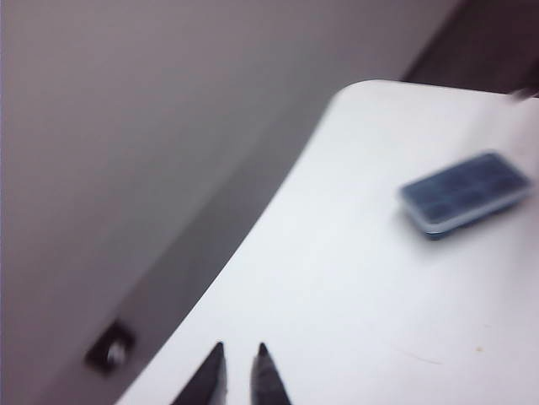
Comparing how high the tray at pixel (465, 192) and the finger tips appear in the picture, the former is higher.
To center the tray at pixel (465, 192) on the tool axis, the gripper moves 19.4 cm right and 9.6 cm down.
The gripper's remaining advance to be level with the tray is 27.6 cm.
